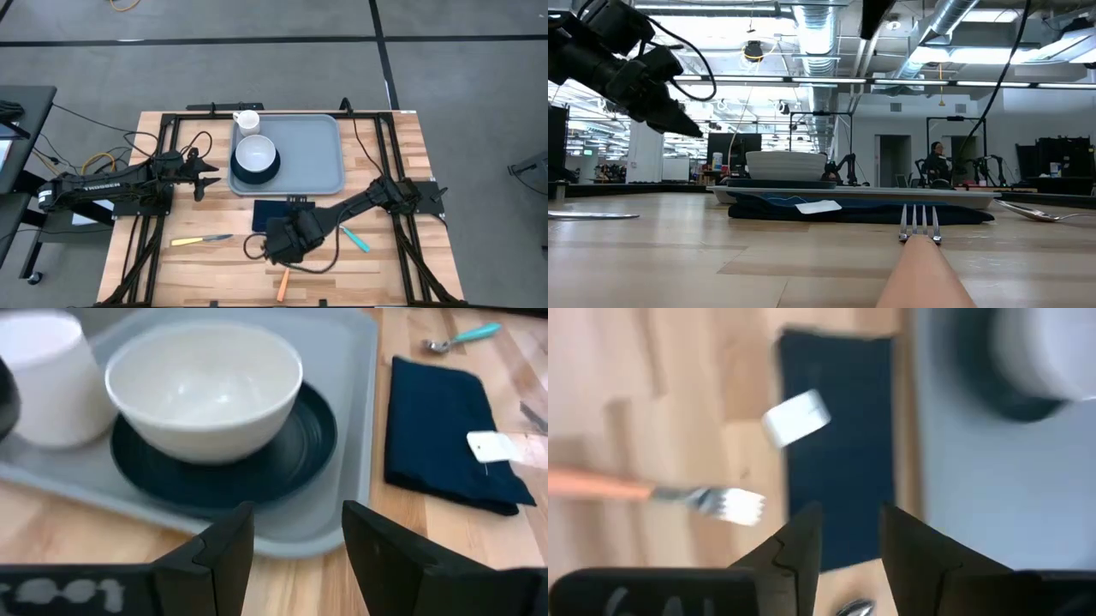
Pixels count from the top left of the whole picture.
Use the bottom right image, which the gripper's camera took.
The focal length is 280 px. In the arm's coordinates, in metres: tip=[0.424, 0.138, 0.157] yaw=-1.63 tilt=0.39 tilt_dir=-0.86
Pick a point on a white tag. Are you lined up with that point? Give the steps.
White tag: at (795, 418)
Where the gripper would land: (787, 467)
Gap right in the picture: about 0.008 m
Gap up in the picture: about 0.047 m
Picture right, in the arm's axes = (cos(yaw), sin(yaw)) = (cos(-1.63), sin(-1.63)) = (-0.059, -0.998)
Picture up, in the arm's axes = (-sin(yaw), cos(yaw)) = (0.998, -0.059)
Move = gap right * picture right + gap up * picture up = 0.008 * (-0.059, -0.998) + 0.047 * (0.998, -0.059) = (0.046, -0.011) m
Goal = tip + move = (0.424, 0.138) + (0.046, -0.011) = (0.470, 0.127) m
Length of the move = sqrt(0.046^2 + (-0.011)^2) = 0.047 m
Lined up (within 0.02 m)? 0.047 >= 0.02, so no
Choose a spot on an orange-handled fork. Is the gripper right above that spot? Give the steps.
Orange-handled fork: at (705, 497)
Where the gripper would land: (787, 467)
Gap right in the picture: about -0.072 m
Gap up in the picture: about -0.024 m
Picture right, in the arm's axes = (cos(yaw), sin(yaw)) = (cos(-1.63), sin(-1.63)) = (-0.059, -0.998)
Picture up, in the arm's axes = (-sin(yaw), cos(yaw)) = (0.998, -0.059)
Move = gap right * picture right + gap up * picture up = -0.072 * (-0.059, -0.998) + (-0.024) * (0.998, -0.059) = (-0.020, 0.073) m
Goal = tip + move = (0.424, 0.138) + (-0.020, 0.073) = (0.404, 0.211) m
Length of the move = sqrt((-0.020)^2 + 0.073^2) = 0.076 m
Lined up (within 0.02 m)? 0.076 >= 0.02, so no
